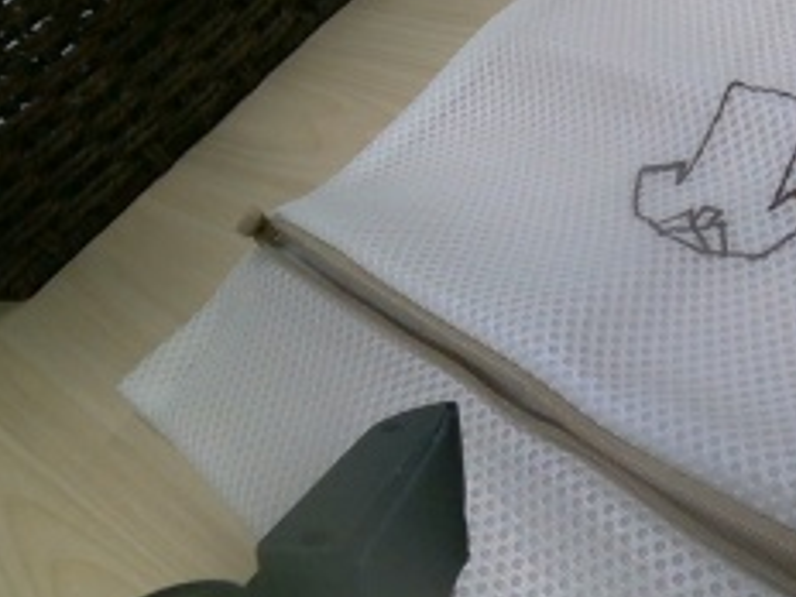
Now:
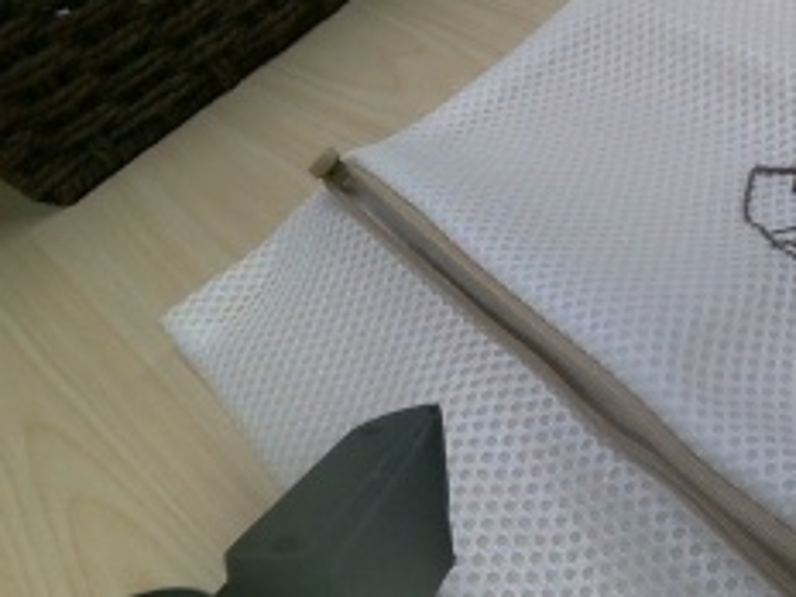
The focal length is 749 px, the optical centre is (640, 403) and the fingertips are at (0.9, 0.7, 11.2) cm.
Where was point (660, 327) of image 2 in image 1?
[558, 318]
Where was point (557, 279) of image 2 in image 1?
[464, 290]
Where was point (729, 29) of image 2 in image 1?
[606, 48]
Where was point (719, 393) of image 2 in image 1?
[617, 369]
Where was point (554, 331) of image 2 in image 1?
[464, 336]
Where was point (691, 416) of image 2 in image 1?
[599, 396]
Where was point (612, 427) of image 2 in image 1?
[531, 417]
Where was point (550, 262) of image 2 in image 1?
[458, 277]
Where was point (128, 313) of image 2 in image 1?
[89, 386]
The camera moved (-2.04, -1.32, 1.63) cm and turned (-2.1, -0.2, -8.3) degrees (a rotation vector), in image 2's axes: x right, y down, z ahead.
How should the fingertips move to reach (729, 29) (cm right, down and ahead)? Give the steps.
In image 1: (606, 48)
Lens distortion: small
Without the rotation = (606, 48) rotated by (2.1, 0.2, 8.3) degrees = (663, 13)
Disparity in x = 663 - 729 = -66 px
Pixels from centre = 663 - 640 = 23 px
Depth = (focal length × move right - pixels from centre × move ahead) / disparity = (749 × (-2.04) - 23 × 1.63) / (-66) = (-1527.96 - 37.49) / (-66) = -1565.45 / (-66) = 23.7 cm
Right of the camera = (x - centre x) × depth / focal length = (729 - 640) × 23.7 / 749 = 2.8 cm
Down from the camera = (y - centre y) × depth / focal length = (29 - 403) × 23.7 / 749 = -11.8 cm
Offset = (right, down, depth) - fingertips = (2.8, -11.8, 23.7) - (0.9, 0.7, 11.2) = (1.9, -12.5, 12.5) cm
Between the fingers? no
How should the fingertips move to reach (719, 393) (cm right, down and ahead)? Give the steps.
In image 1: (617, 369)
Lens distortion: small
Without the rotation = (617, 369) rotated by (2.1, 0.2, 8.3) degrees = (627, 339)
Disparity in x = 627 - 719 = -92 px
Pixels from centre = 627 - 640 = -13 px
Depth = (focal length × move right - pixels from centre × move ahead) / disparity = (749 × (-2.04) - (-13) × 1.63) / (-92) = (-1527.96 - (-21.19)) / (-92) = -1506.77 / (-92) = 16.4 cm
Right of the camera = (x - centre x) × depth / focal length = (719 - 640) × 16.4 / 749 = 1.7 cm
Down from the camera = (y - centre y) × depth / focal length = (393 - 403) × 16.4 / 749 = -0.2 cm
Offset = (right, down, depth) - fingertips = (1.7, -0.2, 16.4) - (0.9, 0.7, 11.2) = (0.8, -0.9, 5.2) cm
Between the fingers? no
